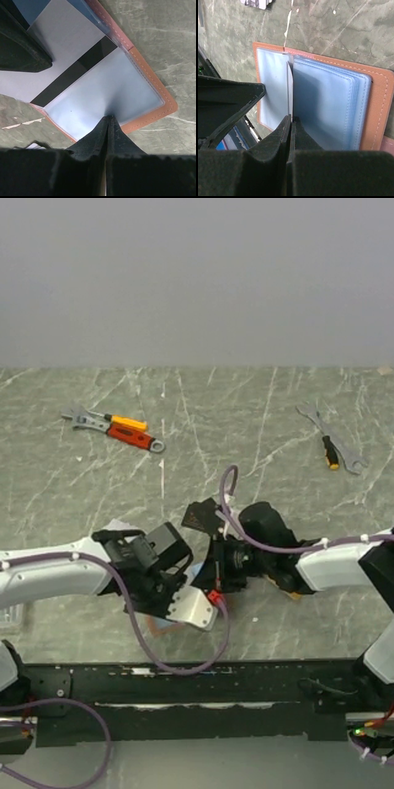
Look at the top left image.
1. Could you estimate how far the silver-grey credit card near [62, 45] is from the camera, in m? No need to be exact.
0.11
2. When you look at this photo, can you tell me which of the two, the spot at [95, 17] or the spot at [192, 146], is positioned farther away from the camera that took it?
spot at [192, 146]
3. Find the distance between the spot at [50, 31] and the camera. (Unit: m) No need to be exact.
0.11
